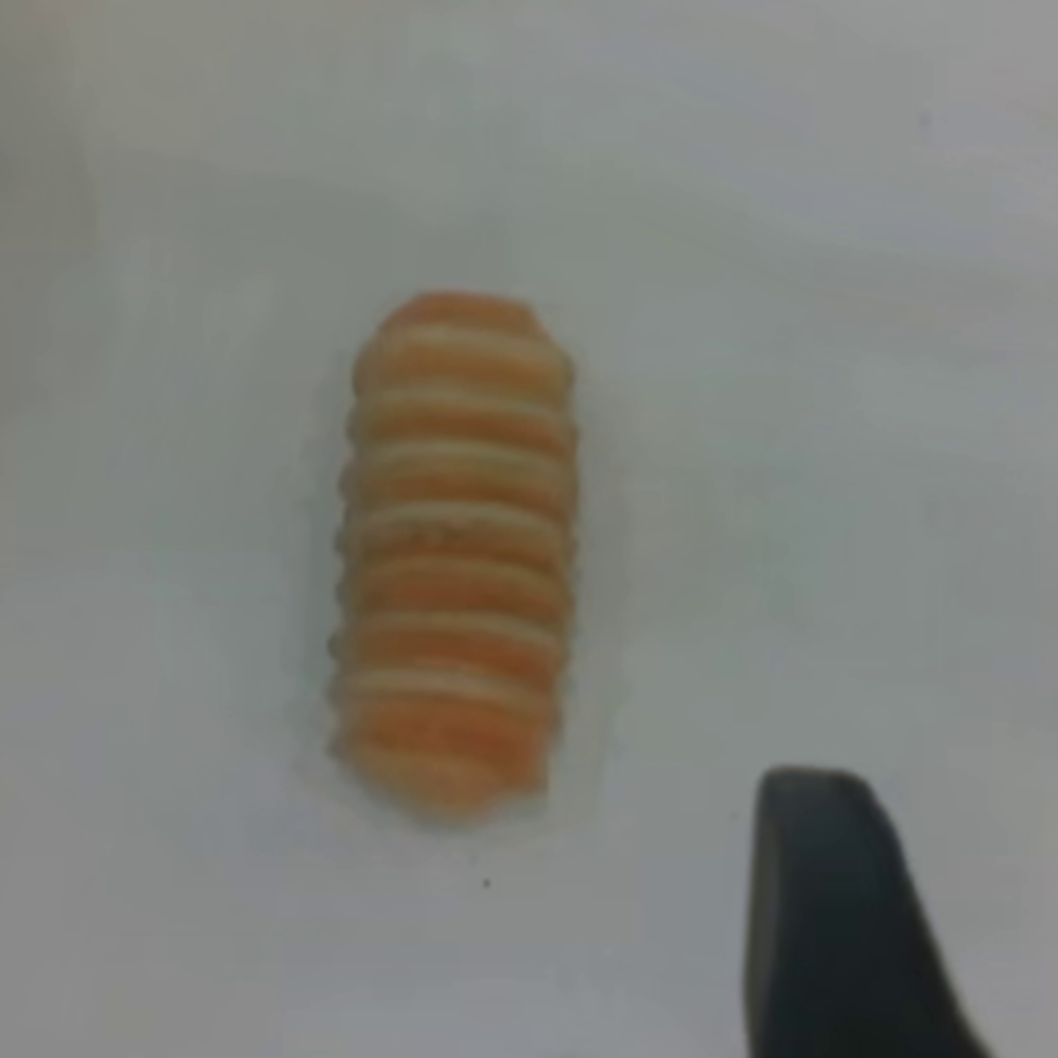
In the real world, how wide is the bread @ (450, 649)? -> 5.9 centimetres
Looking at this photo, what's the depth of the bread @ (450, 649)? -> 41.4 centimetres
